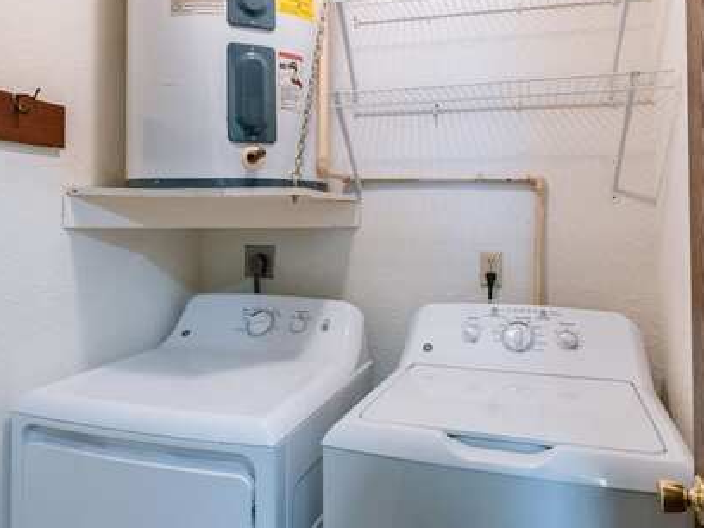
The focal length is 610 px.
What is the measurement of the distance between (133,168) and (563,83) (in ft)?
4.15

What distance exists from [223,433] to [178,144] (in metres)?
0.69

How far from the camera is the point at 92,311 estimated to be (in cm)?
155

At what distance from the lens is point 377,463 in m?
1.10

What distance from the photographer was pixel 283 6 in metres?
1.47

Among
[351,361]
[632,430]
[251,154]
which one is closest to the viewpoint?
[632,430]

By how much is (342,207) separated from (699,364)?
1.26 meters

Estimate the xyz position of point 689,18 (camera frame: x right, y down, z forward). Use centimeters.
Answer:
(45, -33, 88)

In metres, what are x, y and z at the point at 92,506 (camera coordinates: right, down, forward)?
(-0.54, 0.50, 1.21)

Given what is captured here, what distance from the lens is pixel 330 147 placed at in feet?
6.70

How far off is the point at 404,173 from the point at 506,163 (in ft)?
1.01

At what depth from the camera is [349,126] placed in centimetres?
204

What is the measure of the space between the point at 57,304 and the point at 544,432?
3.67 ft

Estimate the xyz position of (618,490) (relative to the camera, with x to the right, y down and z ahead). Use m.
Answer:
(0.41, 0.35, 1.01)

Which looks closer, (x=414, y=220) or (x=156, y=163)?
(x=156, y=163)

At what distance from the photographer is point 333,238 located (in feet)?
6.77

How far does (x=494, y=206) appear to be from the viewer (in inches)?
76.1

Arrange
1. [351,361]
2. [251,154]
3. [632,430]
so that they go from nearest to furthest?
[632,430], [251,154], [351,361]

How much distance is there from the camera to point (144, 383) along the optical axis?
4.58 ft

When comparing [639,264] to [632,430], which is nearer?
[632,430]

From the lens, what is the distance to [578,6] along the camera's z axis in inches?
72.3

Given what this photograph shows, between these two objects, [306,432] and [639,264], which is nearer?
[306,432]

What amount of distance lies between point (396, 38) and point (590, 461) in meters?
1.44
